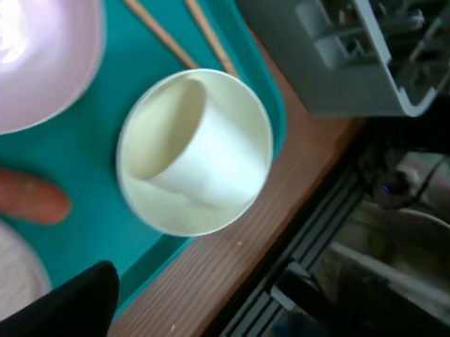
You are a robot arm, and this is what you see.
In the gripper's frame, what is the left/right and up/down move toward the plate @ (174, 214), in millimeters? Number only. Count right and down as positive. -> -40, 59
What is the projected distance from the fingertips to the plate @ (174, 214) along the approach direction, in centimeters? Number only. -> 12.0
